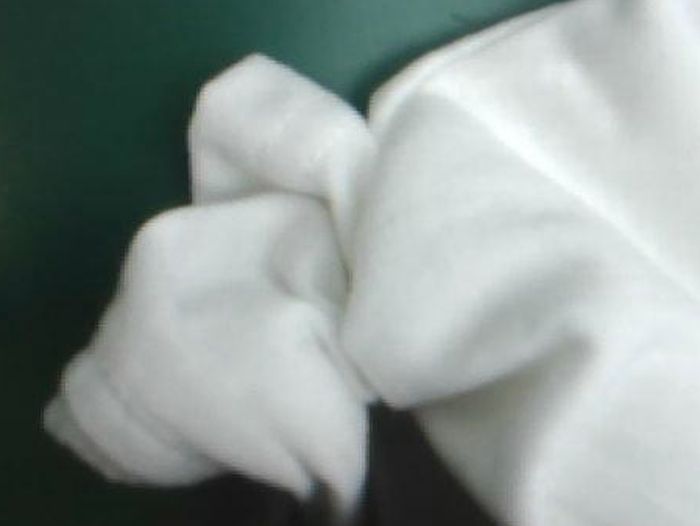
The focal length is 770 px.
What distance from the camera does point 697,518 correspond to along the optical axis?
0.348ft

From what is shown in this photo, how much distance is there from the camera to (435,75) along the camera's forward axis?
0.11m

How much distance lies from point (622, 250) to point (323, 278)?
42 mm

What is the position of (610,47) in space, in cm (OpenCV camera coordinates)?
(3.6, -3.0, 10.7)

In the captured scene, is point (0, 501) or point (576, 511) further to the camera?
point (0, 501)

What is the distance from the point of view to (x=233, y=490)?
85 mm

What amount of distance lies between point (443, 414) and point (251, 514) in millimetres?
31

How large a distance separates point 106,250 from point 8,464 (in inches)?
1.61

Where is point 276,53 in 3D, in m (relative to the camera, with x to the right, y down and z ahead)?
(-0.011, -0.031, 0.112)

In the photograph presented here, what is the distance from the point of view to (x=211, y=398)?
9.2 centimetres

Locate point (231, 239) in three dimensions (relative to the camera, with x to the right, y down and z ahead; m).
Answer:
(-0.016, -0.003, 0.102)

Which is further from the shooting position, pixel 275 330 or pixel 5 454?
pixel 5 454

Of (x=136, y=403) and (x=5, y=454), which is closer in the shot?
(x=136, y=403)

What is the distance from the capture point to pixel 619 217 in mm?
111

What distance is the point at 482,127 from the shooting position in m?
0.11

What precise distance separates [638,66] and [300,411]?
0.07m

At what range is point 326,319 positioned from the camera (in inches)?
3.94

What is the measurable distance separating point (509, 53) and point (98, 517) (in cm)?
10.1

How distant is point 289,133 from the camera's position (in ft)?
0.34

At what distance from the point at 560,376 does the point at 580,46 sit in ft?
0.15

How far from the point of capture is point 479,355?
0.10m
